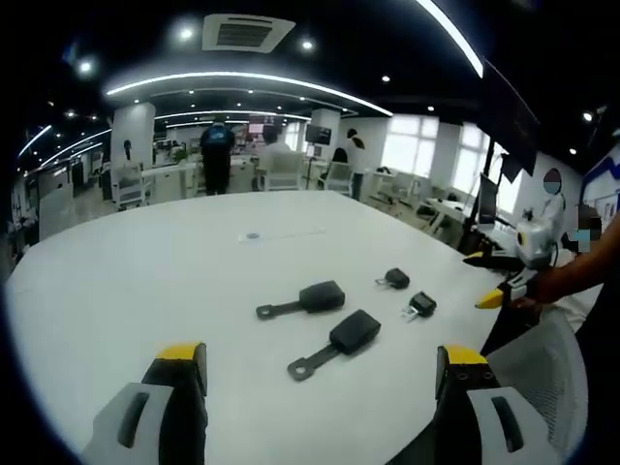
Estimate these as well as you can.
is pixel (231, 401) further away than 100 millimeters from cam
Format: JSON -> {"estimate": true}
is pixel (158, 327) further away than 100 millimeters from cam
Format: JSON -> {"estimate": true}
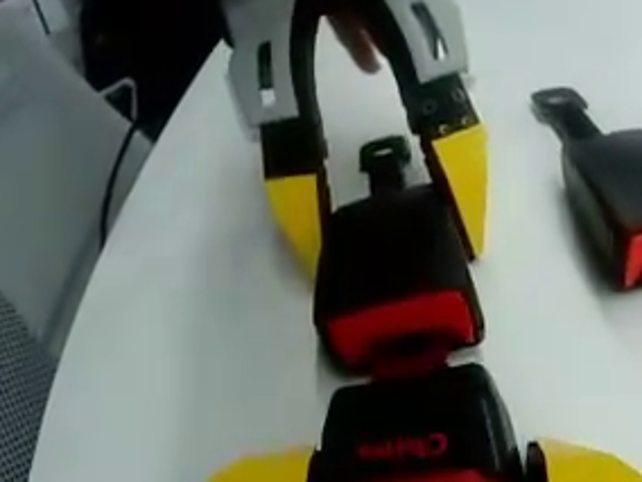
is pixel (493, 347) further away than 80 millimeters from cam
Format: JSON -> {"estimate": true}
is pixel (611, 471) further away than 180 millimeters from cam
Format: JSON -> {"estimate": false}
